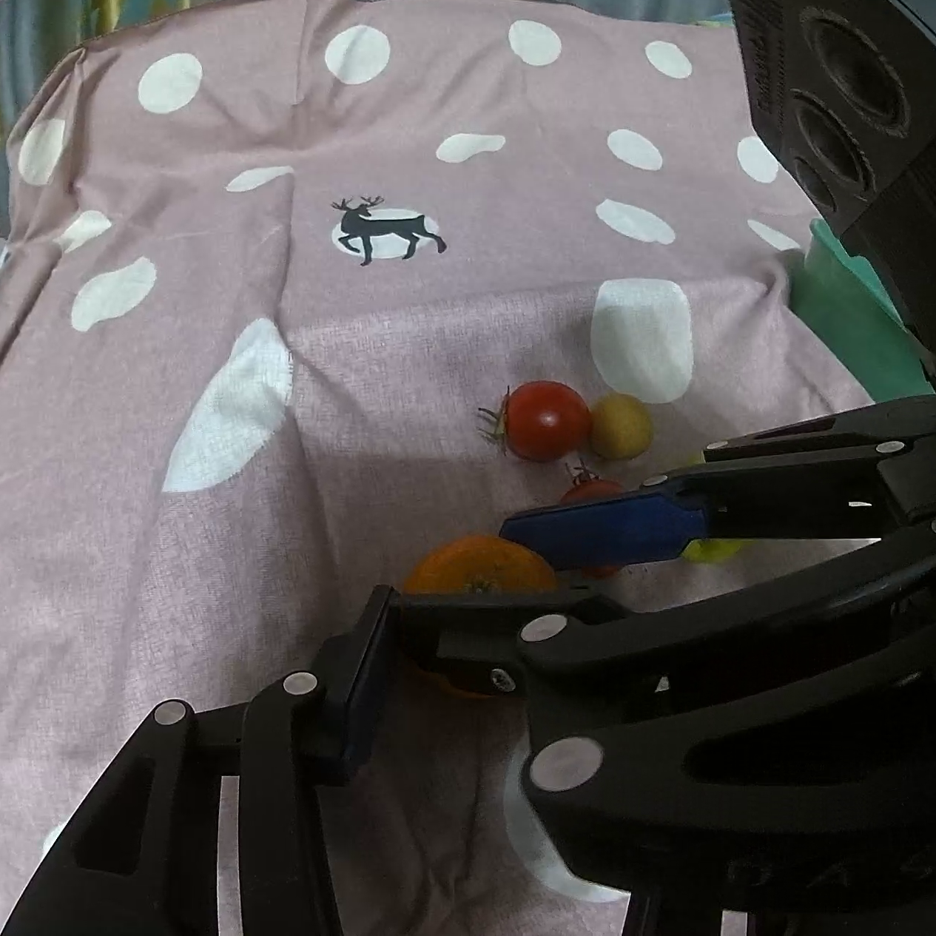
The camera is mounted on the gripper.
Give your best guess for how wide the red tomato located at <546, 416> is. Reply in plain English. Answer: 3.2 centimeters, roughly.
Please report the distance between the lens and the small tan round fruit located at <620, 433>. Reply in plain English. Answer: Roughly 16.1 centimeters from the viewpoint.
Depth of the red tomato located at <546, 416> from the viewer? Reply in plain English. Answer: 15.6 centimeters.
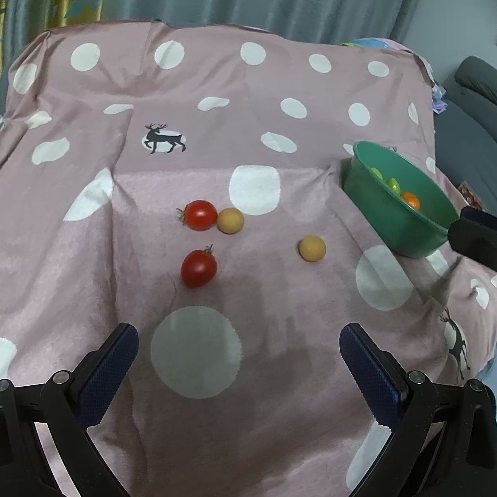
Give your best guess for how wide the yellow fruit located at <229, 219> is. Reply in plain English. Answer: 2.6 centimeters, roughly.
Please report the distance between the lens and the yellow fruit located at <229, 219>. Reply in plain English. Answer: Roughly 23.4 centimeters from the viewpoint.
Depth of the green bowl from the viewer? Reply in plain English. Answer: 24.2 centimeters.
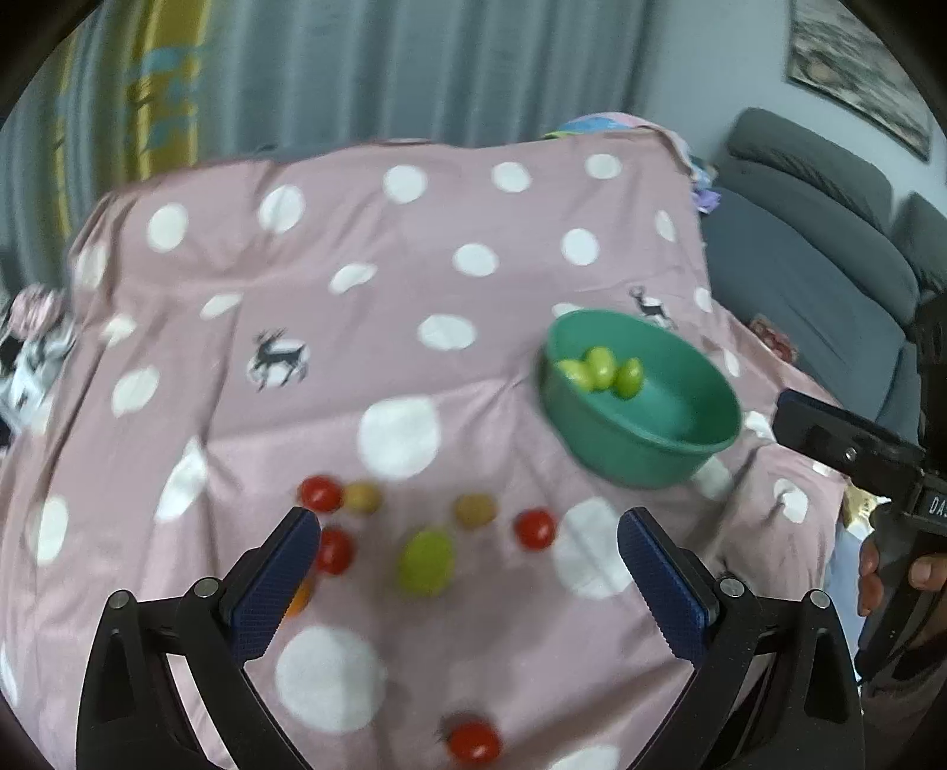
Please report the distance between the lens and the green fruit located at <599, 359>. Reply in plain English. Answer: Roughly 37.7 centimeters from the viewpoint.
Depth of the green bowl from the viewer? Reply in plain English. Answer: 23.1 centimeters.
